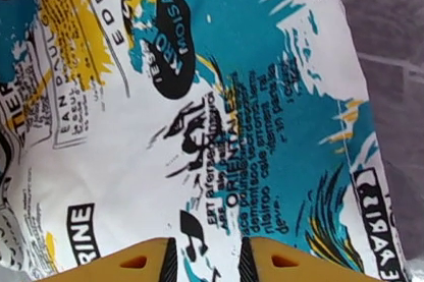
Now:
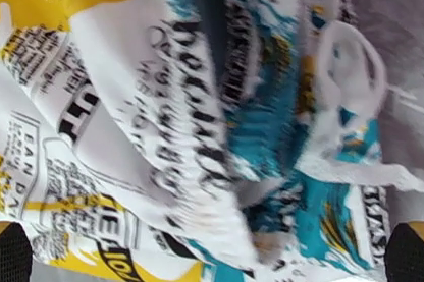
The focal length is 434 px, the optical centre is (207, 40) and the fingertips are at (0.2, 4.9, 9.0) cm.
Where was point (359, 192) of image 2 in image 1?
[356, 206]
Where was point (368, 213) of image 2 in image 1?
[371, 231]
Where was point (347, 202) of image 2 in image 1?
[341, 218]
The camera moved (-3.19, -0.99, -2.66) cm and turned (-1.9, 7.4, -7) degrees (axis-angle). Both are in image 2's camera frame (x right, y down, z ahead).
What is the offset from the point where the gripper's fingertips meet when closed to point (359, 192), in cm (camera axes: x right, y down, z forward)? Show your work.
In image 1: (356, 206)
Lens distortion: small
With the camera's turn undone = (356, 206) rotated by (1.9, -7.4, 7) degrees = (275, 198)
Shift in x = 275 - 359 = -84 px
Pixels from centre = 275 - 207 = 68 px
Depth = (focal length * move right - pixels from centre * move ahead) / shift = (434 * (-3.19) - 68 * (-2.66)) / (-84) = (-1384.46 - (-180.88)) / (-84) = -1203.58 / (-84) = 14.3 cm
Right of the camera ~ 5.5 cm
Down from the camera ~ 5.6 cm
Offset = (right, down, depth) - fingertips = (5.5, 5.6, 14.3) - (0.2, 4.9, 9.0) = (5.3, 0.7, 5.3) cm
Between the fingers? no
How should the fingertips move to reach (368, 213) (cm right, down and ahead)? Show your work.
In image 1: (371, 231)
Lens distortion: small
With the camera's turn undone = (371, 231) rotated by (1.9, -7.4, 7) degrees = (286, 222)
Shift in x = 286 - 368 = -82 px
Pixels from centre = 286 - 207 = 79 px
Depth = (focal length * move right - pixels from centre * move ahead) / shift = (434 * (-3.19) - 79 * (-2.66)) / (-82) = (-1384.46 - (-210.14)) / (-82) = -1174.32 / (-82) = 14.3 cm
Right of the camera ~ 6.0 cm
Down from the camera ~ 6.4 cm
Offset = (right, down, depth) - fingertips = (6.0, 6.4, 14.3) - (0.2, 4.9, 9.0) = (5.8, 1.5, 5.3) cm
Between the fingers? no
